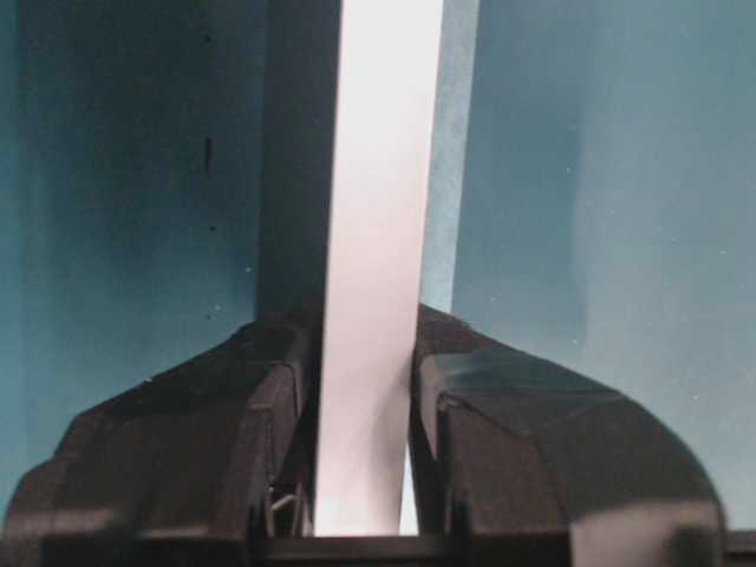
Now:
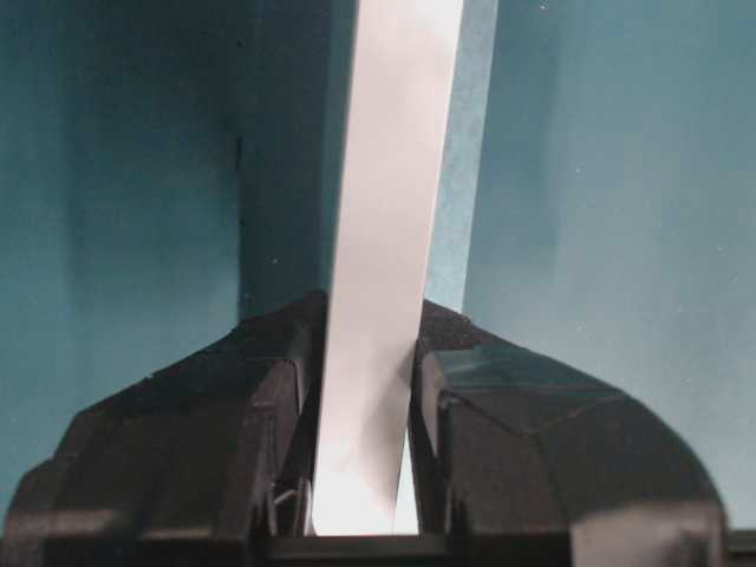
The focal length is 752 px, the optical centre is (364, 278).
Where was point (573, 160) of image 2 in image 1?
[564, 162]
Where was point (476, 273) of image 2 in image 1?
[468, 288]
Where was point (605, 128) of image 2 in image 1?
[595, 128]
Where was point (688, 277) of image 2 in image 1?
[695, 288]
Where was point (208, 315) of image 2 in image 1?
[177, 340]
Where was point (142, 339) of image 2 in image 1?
[104, 369]
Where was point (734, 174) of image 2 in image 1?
[734, 175]
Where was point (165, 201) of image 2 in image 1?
[131, 212]
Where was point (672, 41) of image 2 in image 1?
[659, 36]
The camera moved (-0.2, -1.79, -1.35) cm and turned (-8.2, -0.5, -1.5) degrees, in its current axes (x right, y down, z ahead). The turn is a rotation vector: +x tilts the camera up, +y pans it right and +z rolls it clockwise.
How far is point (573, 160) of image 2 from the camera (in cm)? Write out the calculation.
Match in image 1: (564, 162)
Lens distortion: small
With the camera's turn undone = (564, 162) rotated by (8.2, 0.5, 1.5) degrees = (582, 54)
Disparity in y = 54 - 160 = -106 px
Pixels from centre = 54 - 278 = -224 px
Depth = (focal length × move down - pixels from centre × move ahead) / disparity = (752 × (-1.79) - (-224) × (-1.35)) / (-106) = (-1346.08 - 302.4) / (-106) = -1648.48 / (-106) = 15.6 cm
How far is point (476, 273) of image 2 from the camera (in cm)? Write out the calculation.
Match in image 1: (468, 288)
Lens distortion: small
With the camera's turn undone = (468, 288) rotated by (8.2, 0.5, 1.5) degrees = (477, 183)
Disparity in y = 183 - 273 = -90 px
Pixels from centre = 183 - 278 = -95 px
Depth = (focal length × move down - pixels from centre × move ahead) / disparity = (752 × (-1.79) - (-95) × (-1.35)) / (-90) = (-1346.08 - 128.25) / (-90) = -1474.33 / (-90) = 16.4 cm
